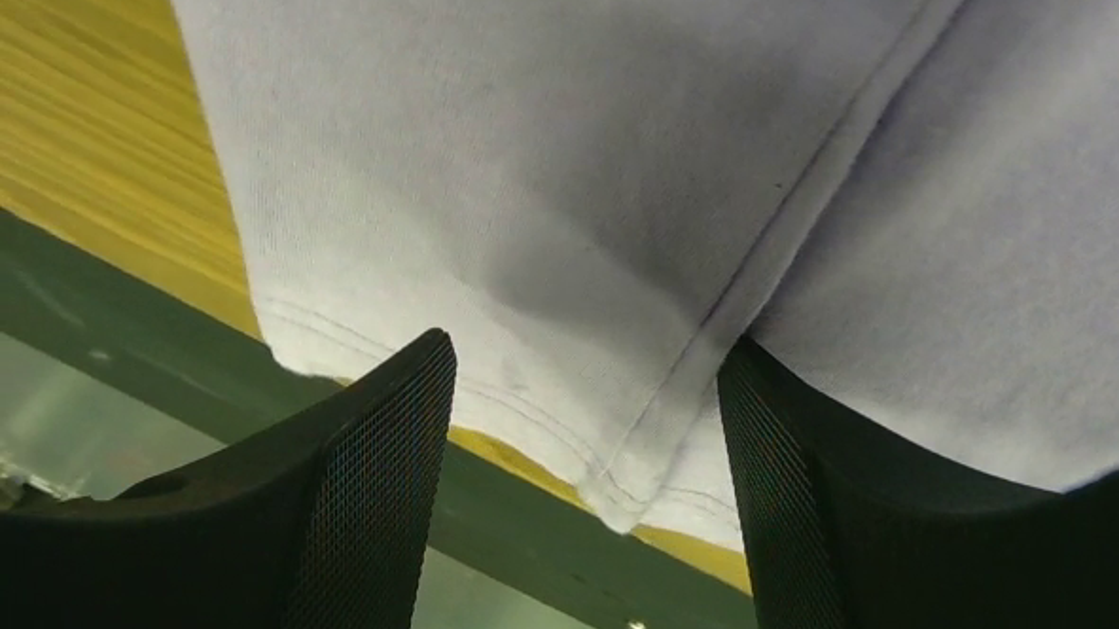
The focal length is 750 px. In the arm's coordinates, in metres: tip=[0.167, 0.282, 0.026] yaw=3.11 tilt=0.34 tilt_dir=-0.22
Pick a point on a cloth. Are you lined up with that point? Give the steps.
Cloth: pixel (550, 59)
Spot straight below the gripper: (605, 294)
Offset right in the picture: about -0.009 m
Offset up in the picture: about 0.055 m
Picture right, in the arm's axes = (cos(yaw), sin(yaw)) = (cos(3.11), sin(3.11)) = (-1.000, 0.032)
Picture up, in the arm's axes = (-sin(yaw), cos(yaw)) = (-0.032, -1.000)
Move = offset right * picture right + offset up * picture up = -0.009 * (-1.000, 0.032) + 0.055 * (-0.032, -1.000) = (0.007, -0.055) m
Target = tip + move = (0.167, 0.282) + (0.007, -0.055) = (0.174, 0.227) m
Distance to move = sqrt(0.007^2 + (-0.055)^2) = 0.055 m
Lined up (within 0.02 m)? 0.055 >= 0.02, so no
